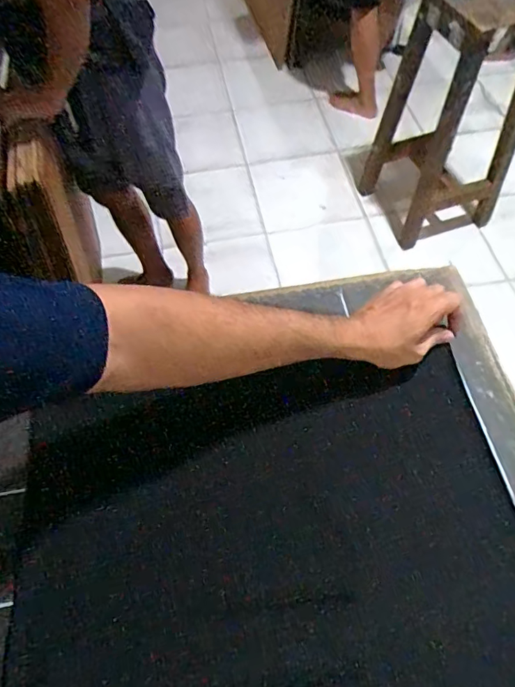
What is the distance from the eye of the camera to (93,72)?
1013 mm

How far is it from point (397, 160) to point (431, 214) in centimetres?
24.7

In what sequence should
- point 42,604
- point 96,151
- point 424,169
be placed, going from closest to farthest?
point 42,604 < point 96,151 < point 424,169

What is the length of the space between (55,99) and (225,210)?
979mm

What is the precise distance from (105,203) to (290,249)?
0.817 metres

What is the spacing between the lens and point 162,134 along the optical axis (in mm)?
1155

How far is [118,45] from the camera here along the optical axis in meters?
0.977

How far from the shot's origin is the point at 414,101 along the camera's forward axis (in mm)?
2203

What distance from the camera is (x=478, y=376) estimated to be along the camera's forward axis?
1.744 ft

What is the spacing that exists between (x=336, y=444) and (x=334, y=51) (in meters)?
2.529

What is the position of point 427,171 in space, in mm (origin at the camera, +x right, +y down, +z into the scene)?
(566, -570, 1661)

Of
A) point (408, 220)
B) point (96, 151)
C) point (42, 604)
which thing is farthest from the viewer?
point (408, 220)

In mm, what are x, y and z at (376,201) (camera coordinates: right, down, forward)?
(492, -586, 2061)

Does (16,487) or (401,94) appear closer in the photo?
(16,487)

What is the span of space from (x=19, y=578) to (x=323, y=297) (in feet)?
1.375

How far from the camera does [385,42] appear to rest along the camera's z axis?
2.403 meters

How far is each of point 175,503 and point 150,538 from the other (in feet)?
0.129

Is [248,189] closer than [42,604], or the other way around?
[42,604]

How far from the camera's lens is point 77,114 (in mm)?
1106

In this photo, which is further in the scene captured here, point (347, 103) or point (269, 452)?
point (347, 103)

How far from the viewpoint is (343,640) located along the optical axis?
0.452m

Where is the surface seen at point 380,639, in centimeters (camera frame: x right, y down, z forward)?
(11.2, 27.1, 45.1)

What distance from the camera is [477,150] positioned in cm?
192.4
